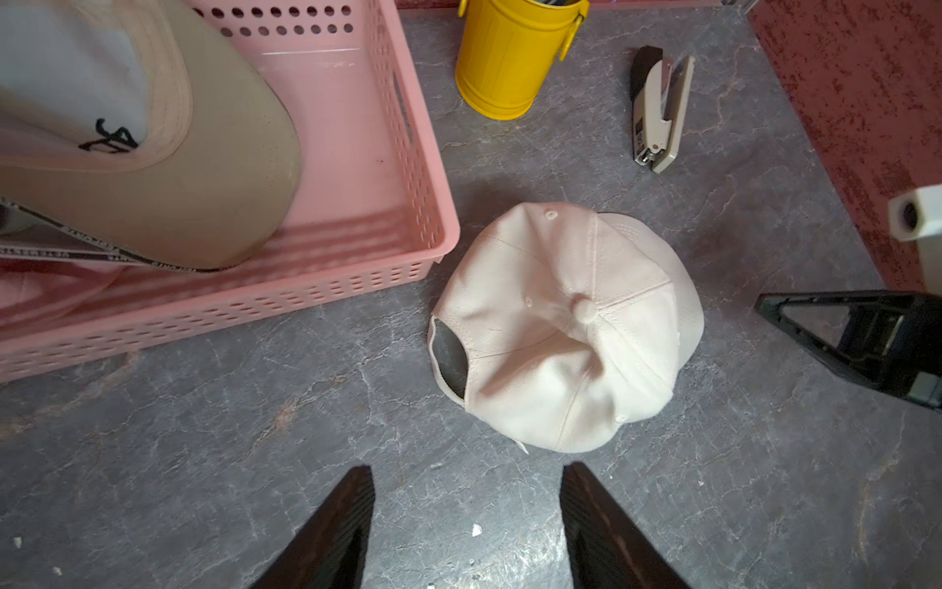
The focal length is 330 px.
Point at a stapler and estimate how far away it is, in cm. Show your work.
Position in the image: (655, 133)
Edge pixels: (645, 165), (664, 59)
Span in the image = √((664 − 645)² + (165 − 59)²) = 108 px
Real span ≈ 13.3 cm
Depth = focal length × real span / span in the image = 330 × 13.3 / 108 = 40.6 cm
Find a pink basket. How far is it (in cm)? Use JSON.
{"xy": [361, 238], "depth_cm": 29.1}
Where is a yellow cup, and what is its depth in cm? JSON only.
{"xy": [518, 33], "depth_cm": 27.1}
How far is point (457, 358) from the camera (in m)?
0.288
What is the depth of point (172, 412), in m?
0.235
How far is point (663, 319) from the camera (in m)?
0.225
